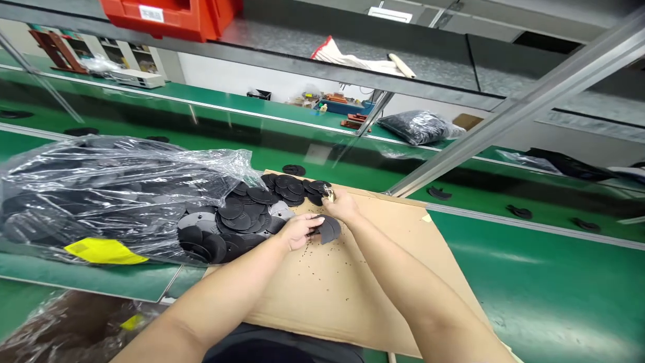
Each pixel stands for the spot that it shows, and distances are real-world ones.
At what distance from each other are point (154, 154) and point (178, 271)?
0.296 meters

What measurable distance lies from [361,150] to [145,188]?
2100 millimetres

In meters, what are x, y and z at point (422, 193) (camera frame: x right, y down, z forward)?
(0.374, 0.059, 0.748)

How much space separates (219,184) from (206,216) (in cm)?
9.2

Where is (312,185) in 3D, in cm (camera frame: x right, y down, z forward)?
(-3.4, 1.5, 53.5)

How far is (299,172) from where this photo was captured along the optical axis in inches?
23.58

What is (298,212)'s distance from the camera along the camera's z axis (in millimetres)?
451

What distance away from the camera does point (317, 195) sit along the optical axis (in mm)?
522

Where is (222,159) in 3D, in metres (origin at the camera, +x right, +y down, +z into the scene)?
(-0.212, -0.062, 0.311)

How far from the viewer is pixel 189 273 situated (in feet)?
0.847

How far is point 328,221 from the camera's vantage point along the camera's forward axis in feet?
1.252

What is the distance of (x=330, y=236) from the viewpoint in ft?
1.159

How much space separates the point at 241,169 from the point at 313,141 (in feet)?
4.747

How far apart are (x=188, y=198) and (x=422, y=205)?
27.19 inches

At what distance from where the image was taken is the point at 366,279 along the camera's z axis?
379 millimetres

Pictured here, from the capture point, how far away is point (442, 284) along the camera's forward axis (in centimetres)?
28.6

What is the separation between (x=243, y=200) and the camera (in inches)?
14.31
